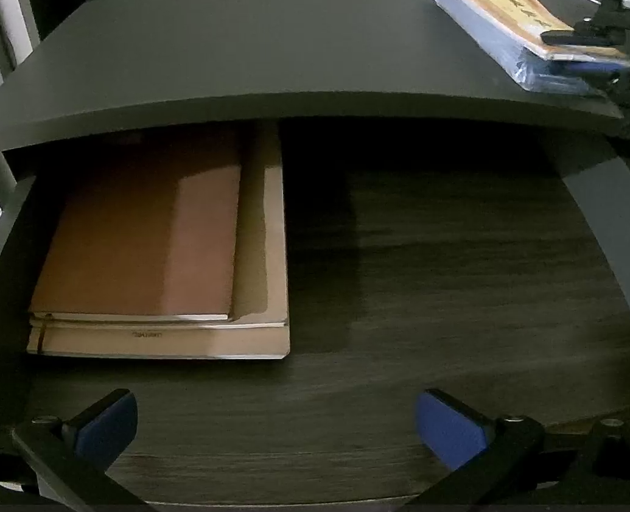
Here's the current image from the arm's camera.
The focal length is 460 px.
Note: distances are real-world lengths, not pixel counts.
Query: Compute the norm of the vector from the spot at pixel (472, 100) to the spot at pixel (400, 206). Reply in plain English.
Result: The distance of the spot at pixel (472, 100) from the spot at pixel (400, 206) is about 14.0 cm.
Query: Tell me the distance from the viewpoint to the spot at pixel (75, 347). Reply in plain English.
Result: The spot at pixel (75, 347) has a depth from the camera of 26.9 cm.
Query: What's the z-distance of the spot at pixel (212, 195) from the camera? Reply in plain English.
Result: The distance between the lens and the spot at pixel (212, 195) is 34.8 cm.
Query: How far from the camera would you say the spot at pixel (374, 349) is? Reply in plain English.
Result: Looking through the camera, the spot at pixel (374, 349) is about 30.1 cm away.
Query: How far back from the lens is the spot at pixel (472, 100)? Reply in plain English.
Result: The spot at pixel (472, 100) has a depth from the camera of 26.6 cm.
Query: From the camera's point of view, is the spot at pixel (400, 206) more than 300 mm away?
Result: Yes
